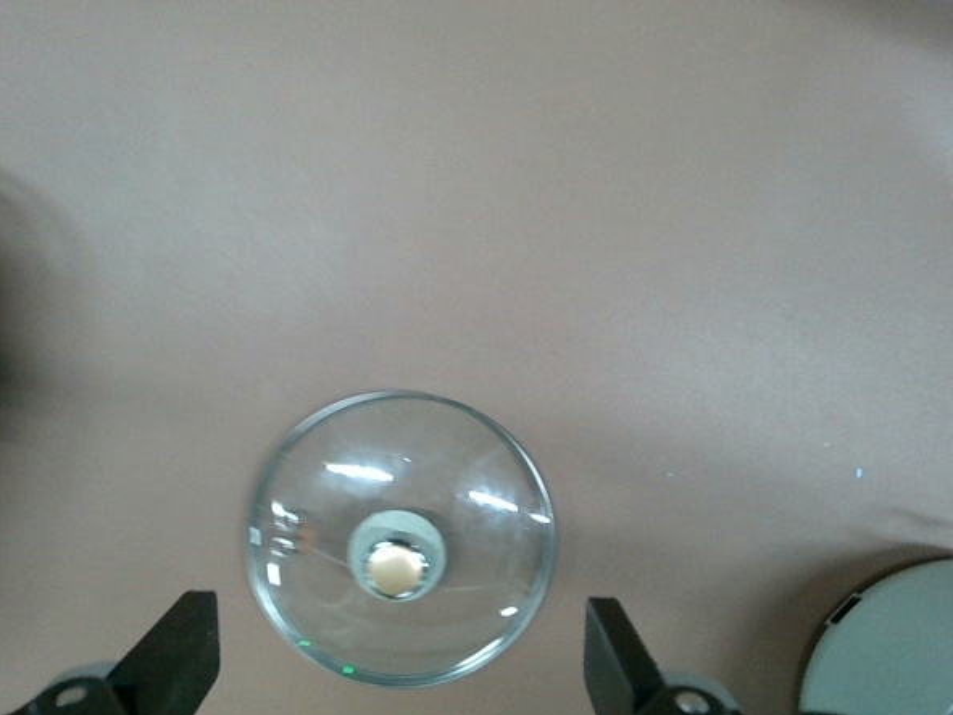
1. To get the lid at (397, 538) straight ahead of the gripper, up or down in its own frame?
down
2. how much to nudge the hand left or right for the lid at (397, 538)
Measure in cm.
left by 2.3 centimetres
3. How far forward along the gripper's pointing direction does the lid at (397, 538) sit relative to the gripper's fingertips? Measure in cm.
28.6 centimetres
